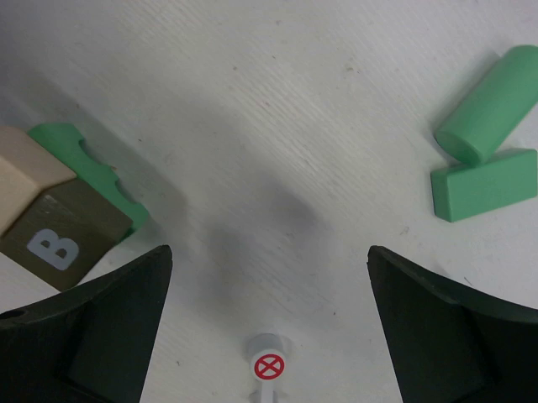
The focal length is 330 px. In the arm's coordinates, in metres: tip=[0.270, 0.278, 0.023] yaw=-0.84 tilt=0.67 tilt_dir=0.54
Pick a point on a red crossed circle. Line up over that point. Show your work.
Red crossed circle: at (267, 363)
Where the gripper would land: (263, 223)
Offset right in the picture ≈ -0.001 m
Offset up in the picture ≈ -0.081 m
Picture right, in the arm's axes = (cos(yaw), sin(yaw)) = (cos(-0.84), sin(-0.84)) = (0.667, -0.745)
Picture up, in the arm's axes = (-sin(yaw), cos(yaw)) = (0.745, 0.667)
Move = offset right × picture right + offset up × picture up = -0.001 × (0.667, -0.745) + (-0.081) × (0.745, 0.667) = (-0.061, -0.053) m
New position = tip + move = (0.270, 0.278) + (-0.061, -0.053) = (0.209, 0.225) m
Length of the move = √((-0.061)² + (-0.053)²) = 0.081 m
Already lined up (within 0.02 m)? 0.081 ≥ 0.02, so no
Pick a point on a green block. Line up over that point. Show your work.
Green block: at (60, 138)
Where the gripper would land: (263, 223)
Offset right in the picture ≈ -0.090 m
Offset up in the picture ≈ 0.048 m
Picture right, in the arm's axes = (cos(yaw), sin(yaw)) = (cos(-0.84), sin(-0.84)) = (0.667, -0.745)
Picture up, in the arm's axes = (-sin(yaw), cos(yaw)) = (0.745, 0.667)
Move = offset right × picture right + offset up × picture up = -0.090 × (0.667, -0.745) + 0.048 × (0.745, 0.667) = (-0.024, 0.099) m
New position = tip + move = (0.270, 0.278) + (-0.024, 0.099) = (0.246, 0.377) m
Length of the move = √((-0.024)² + 0.099²) = 0.102 m
Already lined up (within 0.02 m)? 0.102 ≥ 0.02, so no
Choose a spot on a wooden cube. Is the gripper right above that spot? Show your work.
Wooden cube: at (70, 227)
Where the gripper would land: (263, 223)
Offset right in the picture ≈ -0.077 m
Offset up in the picture ≈ 0.018 m
Picture right, in the arm's axes = (cos(yaw), sin(yaw)) = (cos(-0.84), sin(-0.84)) = (0.667, -0.745)
Picture up, in the arm's axes = (-sin(yaw), cos(yaw)) = (0.745, 0.667)
Move = offset right × picture right + offset up × picture up = -0.077 × (0.667, -0.745) + 0.018 × (0.745, 0.667) = (-0.038, 0.069) m
New position = tip + move = (0.270, 0.278) + (-0.038, 0.069) = (0.232, 0.347) m
Length of the move = √((-0.038)² + 0.069²) = 0.079 m
Lined up (within 0.02 m)? 0.079 ≥ 0.02, so no
